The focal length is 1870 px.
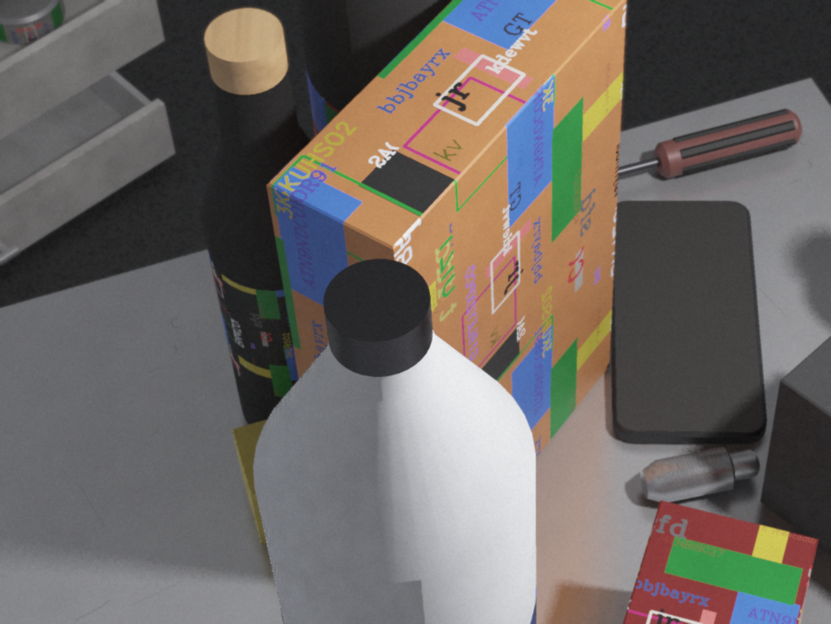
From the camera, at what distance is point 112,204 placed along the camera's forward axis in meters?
2.08

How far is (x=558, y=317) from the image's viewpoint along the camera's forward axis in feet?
2.63

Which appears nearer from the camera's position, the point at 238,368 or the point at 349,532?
the point at 349,532

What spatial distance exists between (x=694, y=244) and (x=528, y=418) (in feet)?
0.51

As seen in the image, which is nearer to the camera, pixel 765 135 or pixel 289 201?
pixel 289 201

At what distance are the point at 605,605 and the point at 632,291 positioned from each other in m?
0.17

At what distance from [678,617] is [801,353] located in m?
0.21

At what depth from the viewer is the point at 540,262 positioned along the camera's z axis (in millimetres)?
756

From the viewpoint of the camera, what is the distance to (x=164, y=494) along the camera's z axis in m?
0.86

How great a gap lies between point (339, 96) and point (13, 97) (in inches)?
44.58

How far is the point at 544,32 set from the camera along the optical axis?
27.57 inches

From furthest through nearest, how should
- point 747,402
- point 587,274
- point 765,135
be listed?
point 765,135
point 747,402
point 587,274

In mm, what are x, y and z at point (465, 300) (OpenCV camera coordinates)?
(19, -4, 708)

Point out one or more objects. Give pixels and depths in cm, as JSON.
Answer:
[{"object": "box", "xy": [477, 193], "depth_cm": 67.5}, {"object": "plug", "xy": [697, 474], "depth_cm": 82.8}]

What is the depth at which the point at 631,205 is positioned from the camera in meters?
0.94

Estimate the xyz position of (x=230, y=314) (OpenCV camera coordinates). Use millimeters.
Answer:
(-80, 1, 809)

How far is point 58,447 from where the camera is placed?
87.7 centimetres

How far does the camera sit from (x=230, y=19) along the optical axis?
28.17 inches
